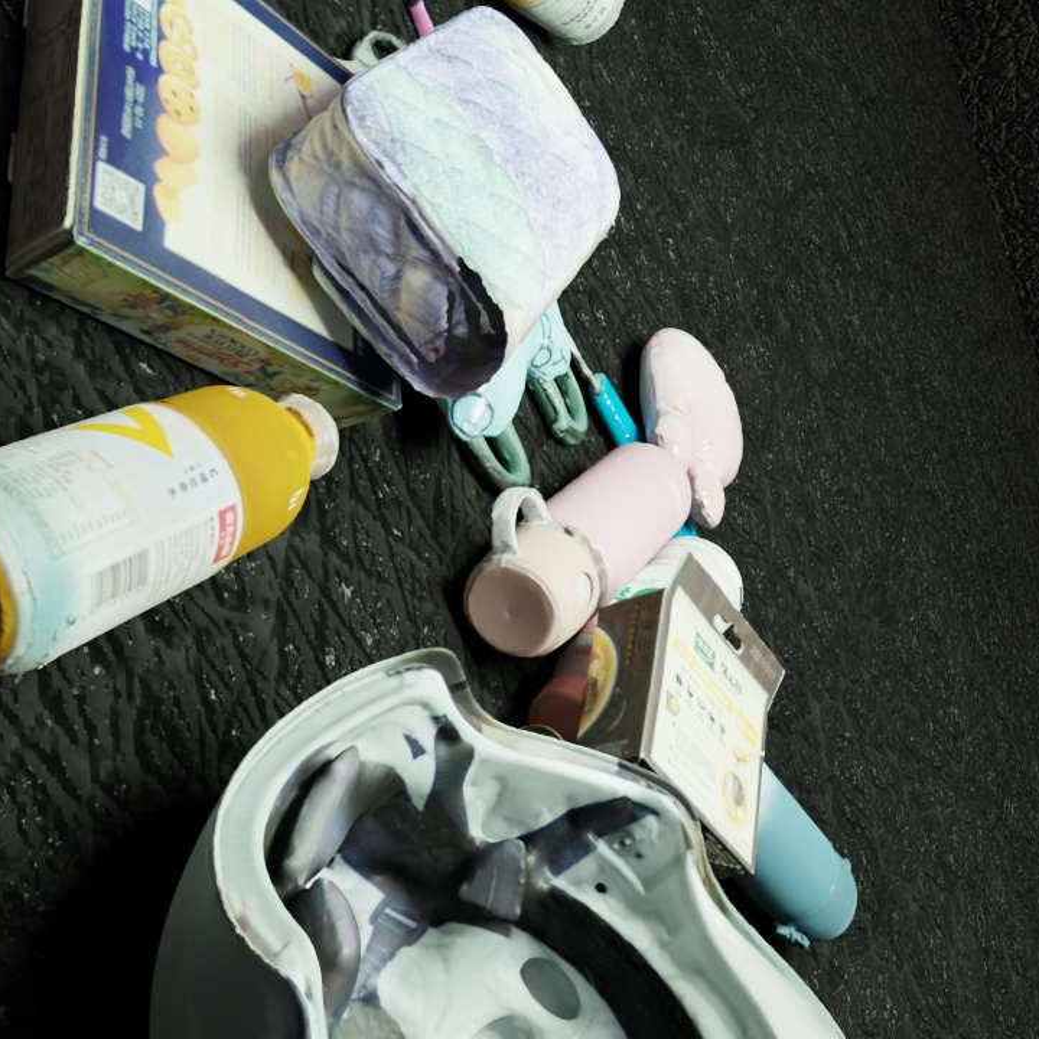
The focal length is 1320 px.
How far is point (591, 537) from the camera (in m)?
0.703
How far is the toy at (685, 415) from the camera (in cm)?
92.7
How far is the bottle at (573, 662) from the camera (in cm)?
76.2
